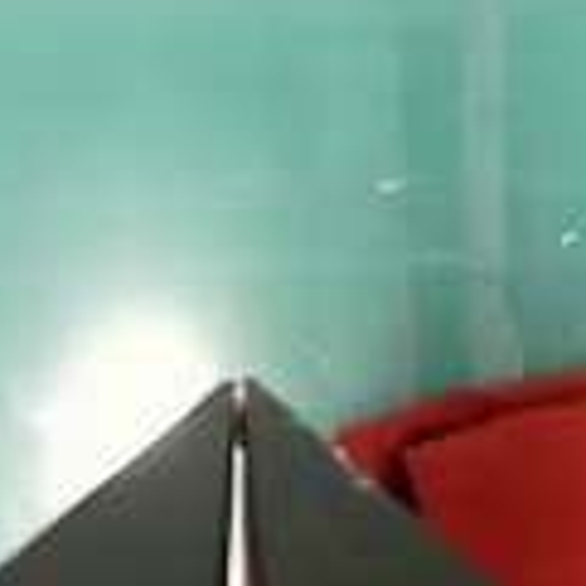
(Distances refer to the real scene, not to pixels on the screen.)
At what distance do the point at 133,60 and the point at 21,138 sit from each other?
0.060m

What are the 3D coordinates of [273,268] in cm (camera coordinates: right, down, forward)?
(-0.8, -1.0, 49.1)

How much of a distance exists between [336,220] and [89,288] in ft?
0.356

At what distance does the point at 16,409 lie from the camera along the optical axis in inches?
19.03

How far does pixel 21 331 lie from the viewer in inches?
19.26

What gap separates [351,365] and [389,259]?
4.8cm

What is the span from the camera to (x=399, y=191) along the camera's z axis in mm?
495

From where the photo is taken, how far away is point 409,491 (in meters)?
0.470

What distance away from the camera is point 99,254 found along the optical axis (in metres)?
0.494

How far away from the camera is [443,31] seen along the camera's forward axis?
1.668 feet

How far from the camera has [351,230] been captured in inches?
19.41

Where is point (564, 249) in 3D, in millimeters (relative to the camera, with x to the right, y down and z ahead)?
(113, -18, 488)

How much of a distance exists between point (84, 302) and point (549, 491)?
204mm

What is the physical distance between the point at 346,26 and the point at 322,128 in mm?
49

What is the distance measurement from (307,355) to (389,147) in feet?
0.317

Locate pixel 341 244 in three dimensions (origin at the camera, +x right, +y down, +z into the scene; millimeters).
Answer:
(20, -21, 492)

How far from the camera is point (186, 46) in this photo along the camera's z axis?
1.675 ft

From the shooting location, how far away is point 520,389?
0.478 m
